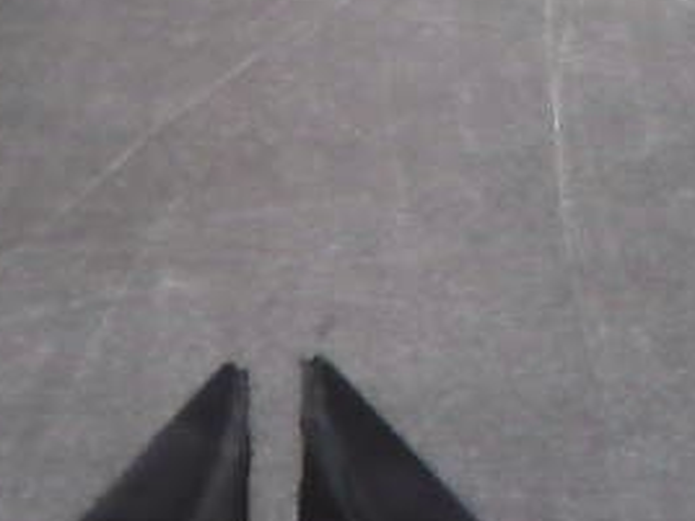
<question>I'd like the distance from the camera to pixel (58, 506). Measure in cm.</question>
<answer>24.9 cm.</answer>
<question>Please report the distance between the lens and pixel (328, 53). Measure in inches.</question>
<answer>It's about 16.0 in away.</answer>
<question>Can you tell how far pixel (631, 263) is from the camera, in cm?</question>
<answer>I'd say 33.5 cm.</answer>
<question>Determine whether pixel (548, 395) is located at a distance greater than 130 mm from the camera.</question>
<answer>yep</answer>
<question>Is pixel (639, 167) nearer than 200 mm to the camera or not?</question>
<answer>nope</answer>
